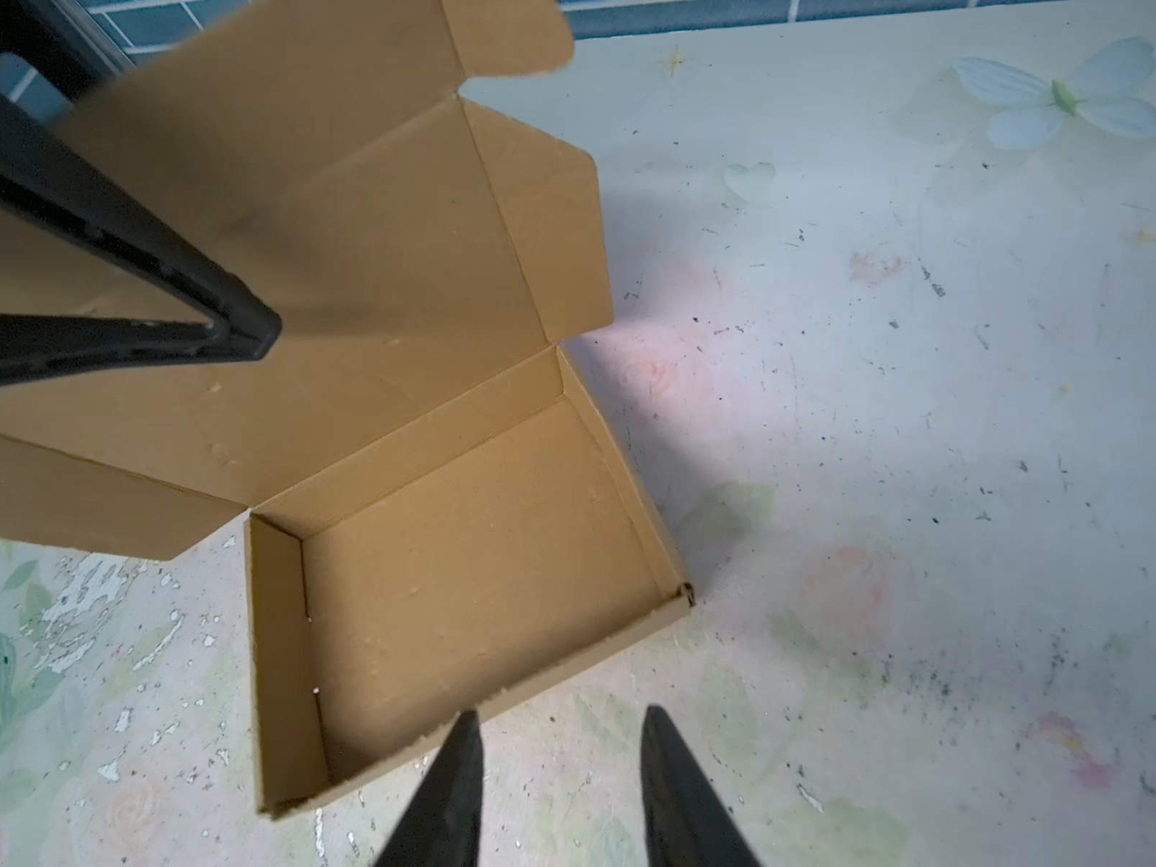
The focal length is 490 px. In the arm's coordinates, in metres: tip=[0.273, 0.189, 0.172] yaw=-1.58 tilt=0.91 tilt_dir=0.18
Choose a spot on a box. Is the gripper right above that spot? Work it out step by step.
Box: at (462, 555)
Going straight down, the gripper lands at: (627, 707)
Offset right in the picture ≈ -0.086 m
Offset up in the picture ≈ 0.072 m
Picture right, in the arm's axes = (cos(yaw), sin(yaw)) = (cos(-1.58), sin(-1.58)) = (-0.009, -1.000)
Picture up, in the arm's axes = (-sin(yaw), cos(yaw)) = (1.000, -0.009)
Move = offset right × picture right + offset up × picture up = -0.086 × (-0.009, -1.000) + 0.072 × (1.000, -0.009) = (0.073, 0.085) m
Goal = tip + move = (0.273, 0.189) + (0.073, 0.085) = (0.346, 0.274) m
Distance to move = √(0.073² + 0.085²) = 0.112 m
Lined up (within 0.02 m)? 0.112 ≥ 0.02, so no
